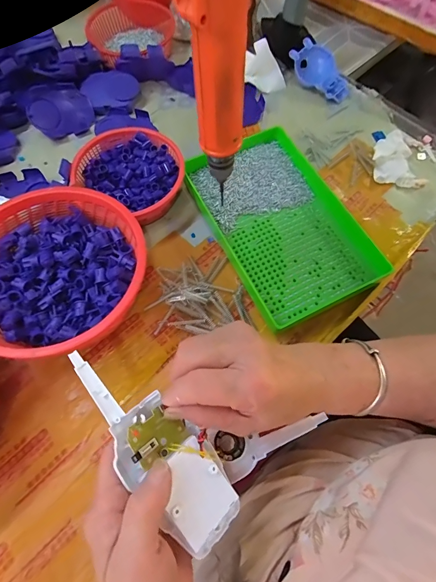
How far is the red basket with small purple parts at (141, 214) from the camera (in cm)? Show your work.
Edges: (84, 144), (177, 195)
True span ≈ 13.5 cm
Span in pixels = √((177 − 84)² + (195 − 144)²) = 106 px
Focal length ≈ 330 px
Distance = focal length × true span ÷ span in pixels = 330 × 13.5 ÷ 106 = 42.0 cm
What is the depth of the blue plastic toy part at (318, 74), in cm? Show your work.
Edges: (305, 37), (339, 102)
True span ≈ 11.2 cm
Span in pixels = √((339 − 305)² + (102 − 37)²) = 73 px
Distance = focal length × true span ÷ span in pixels = 330 × 11.2 ÷ 73 = 50.6 cm
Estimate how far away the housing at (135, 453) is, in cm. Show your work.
Edges: (68, 354), (227, 529)
True span ≈ 17.1 cm
Span in pixels = √((227 − 68)² + (529 − 354)²) = 236 px
Distance = focal length × true span ÷ span in pixels = 330 × 17.1 ÷ 236 = 23.9 cm
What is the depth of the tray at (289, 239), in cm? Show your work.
Edges: (246, 137), (341, 301)
True span ≈ 23.1 cm
Span in pixels = √((341 − 246)² + (301 − 137)²) = 190 px
Distance = focal length × true span ÷ span in pixels = 330 × 23.1 ÷ 190 = 40.1 cm
